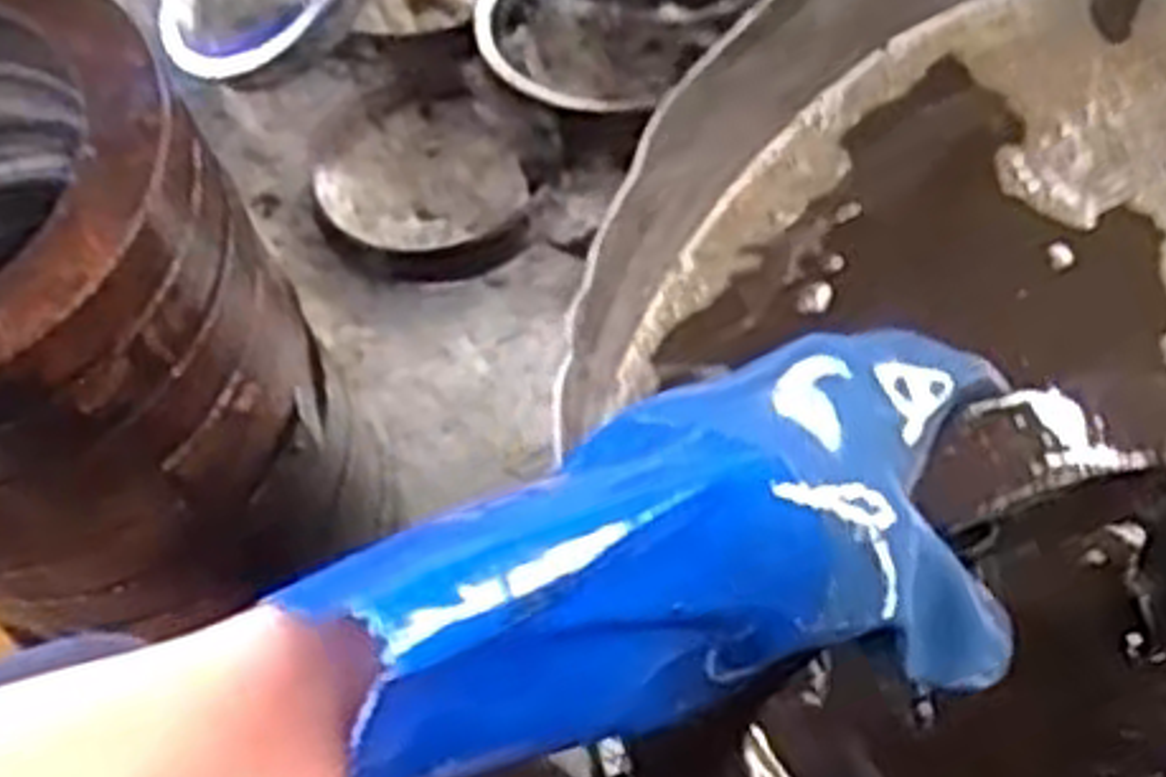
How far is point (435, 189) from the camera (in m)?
1.011
